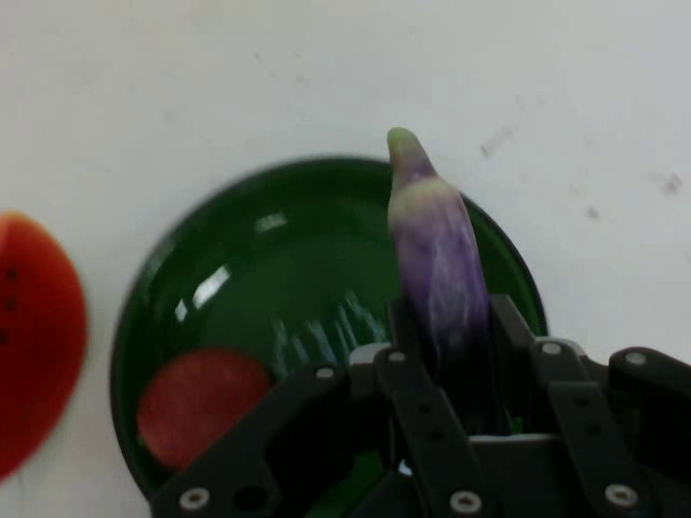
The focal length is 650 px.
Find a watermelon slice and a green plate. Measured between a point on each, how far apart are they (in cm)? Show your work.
Watermelon slice: pixel (41, 297), depth ~ 33.1 cm
Green plate: pixel (276, 272), depth ~ 35.8 cm
Offset in the image plane ~ 11.5 cm
Depth offset = 35.8 - 33.1 = 2.7 cm
Straight-line distance = sqrt(offset in the image plane**2 + depth offset**2) = sqrt(11.5**2 + 2.7**2) = 11.8 cm
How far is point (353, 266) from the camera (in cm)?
35.3
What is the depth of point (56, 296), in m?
0.339
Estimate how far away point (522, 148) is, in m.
0.368
